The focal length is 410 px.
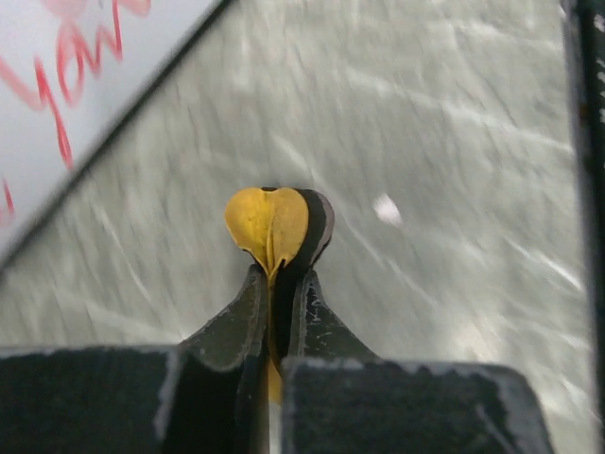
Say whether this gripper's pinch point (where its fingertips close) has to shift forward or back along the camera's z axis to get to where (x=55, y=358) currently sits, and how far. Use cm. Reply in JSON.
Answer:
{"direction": "back", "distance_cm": 11.6}

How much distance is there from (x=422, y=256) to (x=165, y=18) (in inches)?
5.36

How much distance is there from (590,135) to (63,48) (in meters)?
0.193

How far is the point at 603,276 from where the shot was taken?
151 millimetres

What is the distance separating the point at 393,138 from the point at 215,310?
0.099 metres

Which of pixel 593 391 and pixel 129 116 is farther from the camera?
pixel 129 116

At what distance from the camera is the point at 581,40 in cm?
15.9

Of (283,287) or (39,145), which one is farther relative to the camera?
(39,145)

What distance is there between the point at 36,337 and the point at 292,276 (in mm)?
119

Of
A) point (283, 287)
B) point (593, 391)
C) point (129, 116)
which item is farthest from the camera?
point (129, 116)

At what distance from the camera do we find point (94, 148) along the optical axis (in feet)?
0.558

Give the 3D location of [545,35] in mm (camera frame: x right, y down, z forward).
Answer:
(97, -77, 161)

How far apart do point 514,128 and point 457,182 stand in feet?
0.102

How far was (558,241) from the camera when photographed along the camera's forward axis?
0.153 meters

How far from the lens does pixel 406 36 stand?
166 millimetres

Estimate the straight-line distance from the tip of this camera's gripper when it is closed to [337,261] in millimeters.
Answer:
22

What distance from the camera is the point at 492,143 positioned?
0.159 metres

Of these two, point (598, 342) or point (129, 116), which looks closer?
point (598, 342)

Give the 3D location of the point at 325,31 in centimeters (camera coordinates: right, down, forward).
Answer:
(1.0, -8.1, 16.9)

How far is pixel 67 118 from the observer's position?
151mm

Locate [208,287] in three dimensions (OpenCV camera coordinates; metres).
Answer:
(-0.038, 0.024, 0.164)

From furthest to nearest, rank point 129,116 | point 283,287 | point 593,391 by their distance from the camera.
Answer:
point 129,116, point 593,391, point 283,287

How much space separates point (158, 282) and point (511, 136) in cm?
15.2

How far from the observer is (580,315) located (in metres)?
0.150

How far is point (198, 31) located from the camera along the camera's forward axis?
0.174 m

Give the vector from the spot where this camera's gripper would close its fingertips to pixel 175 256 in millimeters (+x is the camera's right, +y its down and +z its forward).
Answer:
(-47, -6, 17)

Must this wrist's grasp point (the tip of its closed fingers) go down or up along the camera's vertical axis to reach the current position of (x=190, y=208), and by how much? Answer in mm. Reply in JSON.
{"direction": "up", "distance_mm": 26}
